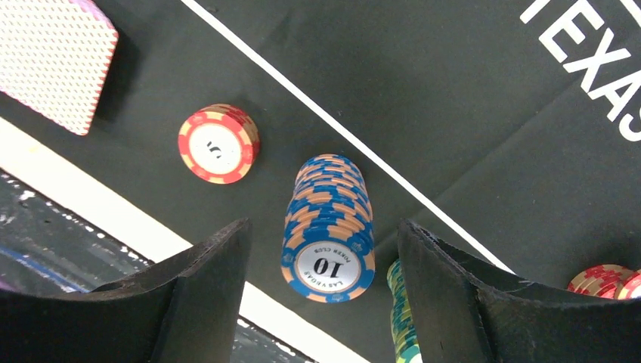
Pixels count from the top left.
[request] Guess how far the spot at column 311, row 342 is from the lens.
[reply] 10.2 inches.
[request] Estimate the real-world distance between the spot at column 315, row 207 and the spot at column 6, row 169.
[reply] 8.7 inches.
[request] Could you estimate how far the spot at column 280, row 49 is from the camera?
[reply] 6.5 inches.
[request] Can you tell how far the spot at column 162, row 303 is from the camera?
[reply] 2.7 inches.
[request] Measured from the camera, is the spot at column 184, row 32 farther than the spot at column 315, row 207? (Y/N)
[reply] Y.
[request] Please report the distance between the lens and the spot at column 6, row 169.
[reply] 8.4 inches.
